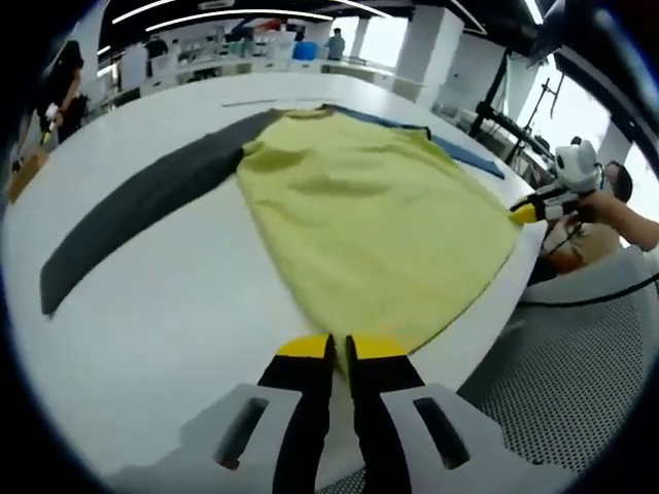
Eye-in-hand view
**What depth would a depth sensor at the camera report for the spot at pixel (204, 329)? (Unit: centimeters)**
10.7 centimetres

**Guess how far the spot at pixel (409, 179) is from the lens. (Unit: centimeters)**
25.8 centimetres

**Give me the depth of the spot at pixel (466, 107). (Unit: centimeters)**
326.5 centimetres

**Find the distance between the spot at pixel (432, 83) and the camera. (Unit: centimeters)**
306.8 centimetres

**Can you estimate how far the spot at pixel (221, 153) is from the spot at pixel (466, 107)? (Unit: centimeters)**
489.4 centimetres

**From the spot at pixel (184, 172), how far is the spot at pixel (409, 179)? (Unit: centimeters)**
26.3 centimetres

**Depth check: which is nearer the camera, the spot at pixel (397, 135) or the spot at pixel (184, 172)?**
The spot at pixel (184, 172)

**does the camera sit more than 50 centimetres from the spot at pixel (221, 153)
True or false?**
False

